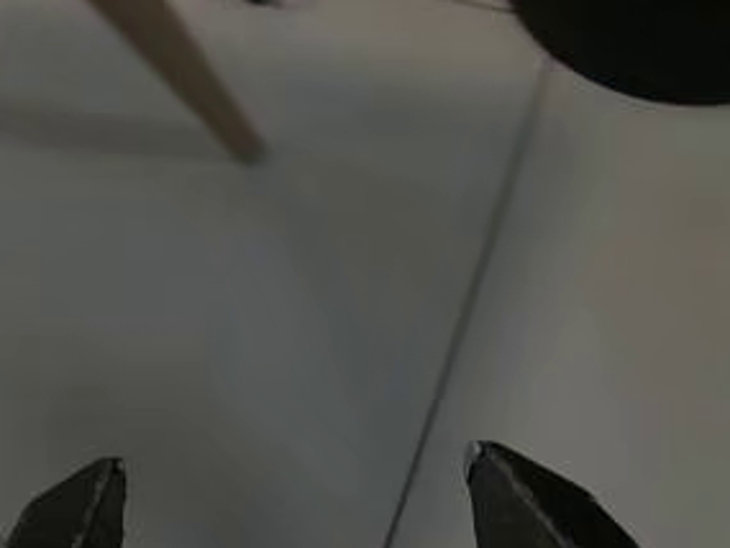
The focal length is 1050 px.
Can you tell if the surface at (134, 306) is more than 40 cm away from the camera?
yes
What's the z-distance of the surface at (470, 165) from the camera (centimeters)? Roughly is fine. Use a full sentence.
The distance from the camera to the surface at (470, 165) is 92 cm.
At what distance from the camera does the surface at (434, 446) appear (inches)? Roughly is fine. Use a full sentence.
The surface at (434, 446) appears at a camera distance of 33 in.
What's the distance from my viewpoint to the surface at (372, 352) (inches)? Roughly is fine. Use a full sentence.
The surface at (372, 352) lies at roughly 34 in from the camera.
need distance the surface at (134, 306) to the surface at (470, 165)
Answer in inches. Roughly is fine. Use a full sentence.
Measured in 3D, the distance from the surface at (134, 306) to the surface at (470, 165) is 12 in.
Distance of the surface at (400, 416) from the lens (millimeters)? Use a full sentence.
The camera sees the surface at (400, 416) at a depth of 838 mm.
